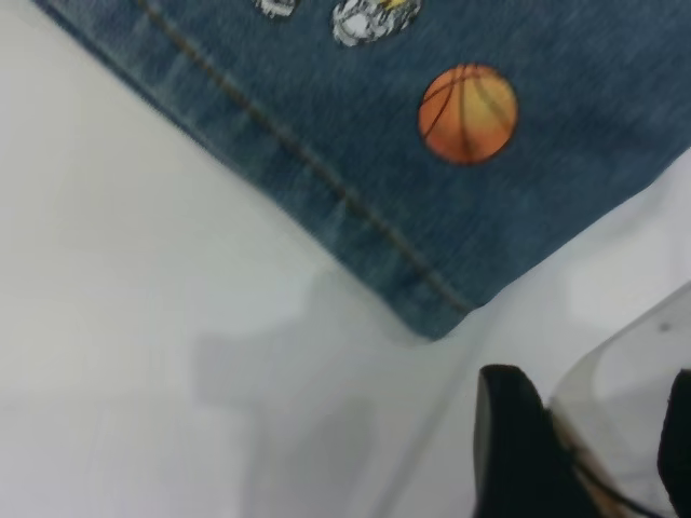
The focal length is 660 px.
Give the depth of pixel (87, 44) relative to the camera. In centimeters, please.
18.6 cm

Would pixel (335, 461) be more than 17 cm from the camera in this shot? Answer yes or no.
yes

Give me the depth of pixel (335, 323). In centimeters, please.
21.1 cm

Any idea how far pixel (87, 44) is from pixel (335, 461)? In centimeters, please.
14.9 cm

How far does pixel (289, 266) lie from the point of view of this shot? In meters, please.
0.206 m

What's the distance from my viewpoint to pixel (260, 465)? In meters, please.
0.221 m

